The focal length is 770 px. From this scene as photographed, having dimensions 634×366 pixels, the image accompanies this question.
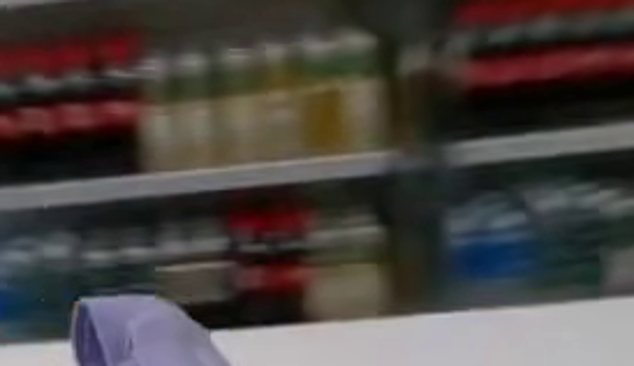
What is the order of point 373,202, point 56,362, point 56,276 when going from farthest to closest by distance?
point 373,202, point 56,276, point 56,362

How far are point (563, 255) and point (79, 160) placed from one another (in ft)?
3.033

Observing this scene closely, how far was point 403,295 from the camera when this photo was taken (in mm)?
1477

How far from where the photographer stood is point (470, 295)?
1530 mm

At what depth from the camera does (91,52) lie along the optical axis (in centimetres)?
134.8

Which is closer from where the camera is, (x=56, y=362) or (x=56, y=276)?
(x=56, y=362)

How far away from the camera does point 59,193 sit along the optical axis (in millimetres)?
1320

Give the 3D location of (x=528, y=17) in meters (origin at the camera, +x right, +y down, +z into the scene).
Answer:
(0.358, -0.284, 1.474)

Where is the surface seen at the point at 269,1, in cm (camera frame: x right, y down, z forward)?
(-10.6, -37.7, 165.3)

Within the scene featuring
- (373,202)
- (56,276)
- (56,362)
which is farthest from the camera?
(373,202)

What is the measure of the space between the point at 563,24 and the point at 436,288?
1.670ft

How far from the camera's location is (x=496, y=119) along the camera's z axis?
1496 millimetres

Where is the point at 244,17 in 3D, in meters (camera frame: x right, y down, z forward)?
(-0.159, -0.346, 1.651)

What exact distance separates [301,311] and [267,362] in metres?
0.923

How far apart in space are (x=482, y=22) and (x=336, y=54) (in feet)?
0.842

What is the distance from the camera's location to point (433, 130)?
4.421ft

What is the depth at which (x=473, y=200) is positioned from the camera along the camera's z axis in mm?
1631

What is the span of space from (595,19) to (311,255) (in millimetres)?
640

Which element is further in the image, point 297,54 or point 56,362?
point 297,54

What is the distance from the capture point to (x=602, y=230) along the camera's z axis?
154.7 centimetres

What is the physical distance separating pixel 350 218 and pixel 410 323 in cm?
91.5

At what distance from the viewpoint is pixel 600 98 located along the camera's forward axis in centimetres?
153.0

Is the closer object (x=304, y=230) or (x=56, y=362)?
(x=56, y=362)
